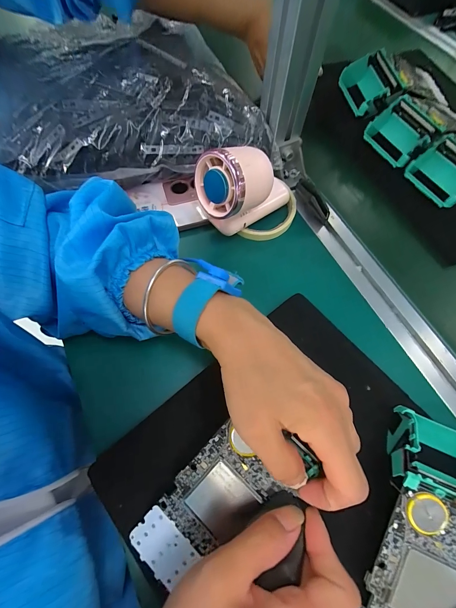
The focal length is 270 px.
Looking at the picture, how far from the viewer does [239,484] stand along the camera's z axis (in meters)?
0.191

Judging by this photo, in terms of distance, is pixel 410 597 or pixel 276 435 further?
pixel 410 597

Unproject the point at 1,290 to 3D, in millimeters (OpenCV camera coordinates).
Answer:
(-168, -10, 202)

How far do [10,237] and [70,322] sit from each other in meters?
0.076

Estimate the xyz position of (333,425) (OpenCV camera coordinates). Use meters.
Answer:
(0.059, 0.068, 0.154)

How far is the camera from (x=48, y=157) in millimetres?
276

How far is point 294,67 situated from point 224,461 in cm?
35.3

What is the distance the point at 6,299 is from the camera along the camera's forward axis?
0.206 m

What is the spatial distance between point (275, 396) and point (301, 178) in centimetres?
28.9

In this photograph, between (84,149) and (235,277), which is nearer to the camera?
(235,277)

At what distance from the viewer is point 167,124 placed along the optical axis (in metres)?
0.291

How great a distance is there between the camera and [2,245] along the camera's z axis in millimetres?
191

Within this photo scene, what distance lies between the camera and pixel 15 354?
0.685 feet

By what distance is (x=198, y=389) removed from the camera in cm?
24.4

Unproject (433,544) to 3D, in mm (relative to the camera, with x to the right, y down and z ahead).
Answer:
(134, 156, 178)

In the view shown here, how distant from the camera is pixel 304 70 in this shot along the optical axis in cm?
27.2

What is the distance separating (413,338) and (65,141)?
41.0 cm

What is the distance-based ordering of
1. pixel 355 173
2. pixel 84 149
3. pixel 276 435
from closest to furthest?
pixel 276 435
pixel 84 149
pixel 355 173

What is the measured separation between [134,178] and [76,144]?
61mm

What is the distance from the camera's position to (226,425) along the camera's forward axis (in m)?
0.197

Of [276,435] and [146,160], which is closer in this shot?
[276,435]

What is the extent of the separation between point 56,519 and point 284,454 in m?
0.145

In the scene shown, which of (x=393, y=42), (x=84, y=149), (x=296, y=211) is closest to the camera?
(x=84, y=149)
